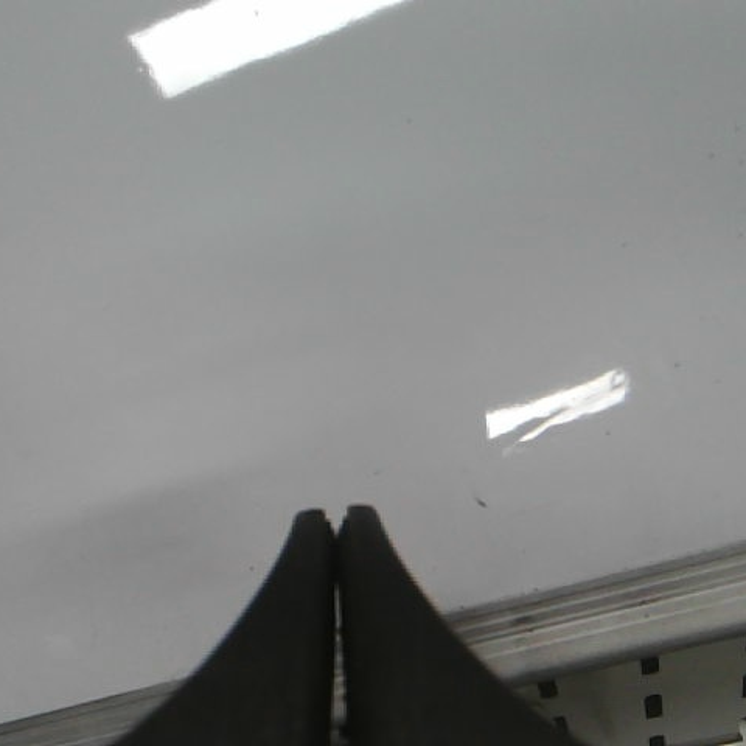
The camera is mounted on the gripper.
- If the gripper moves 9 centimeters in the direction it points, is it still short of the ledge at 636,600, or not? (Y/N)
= N
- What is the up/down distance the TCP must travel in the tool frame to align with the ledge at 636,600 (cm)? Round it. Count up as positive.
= -5
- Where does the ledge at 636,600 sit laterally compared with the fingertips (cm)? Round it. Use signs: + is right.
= 7
